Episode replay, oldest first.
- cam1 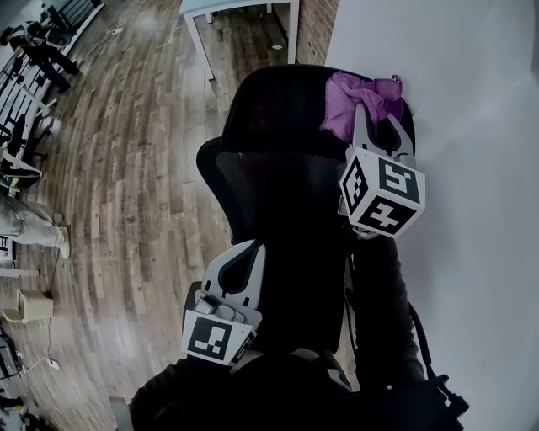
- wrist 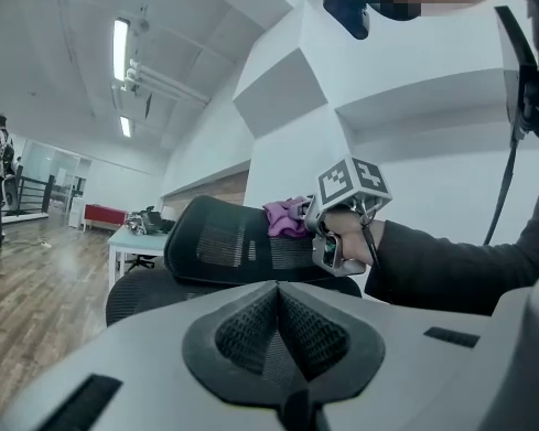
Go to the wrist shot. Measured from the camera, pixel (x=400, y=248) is 17.9 cm away.
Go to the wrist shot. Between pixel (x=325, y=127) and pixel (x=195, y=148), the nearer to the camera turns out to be pixel (x=325, y=127).
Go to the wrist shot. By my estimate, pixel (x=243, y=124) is 109.5 cm from the camera.
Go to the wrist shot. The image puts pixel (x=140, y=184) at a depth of 390.9 cm.
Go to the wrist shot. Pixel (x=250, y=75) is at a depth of 59.2 cm.
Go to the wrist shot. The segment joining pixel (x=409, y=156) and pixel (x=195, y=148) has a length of 228.5 cm.
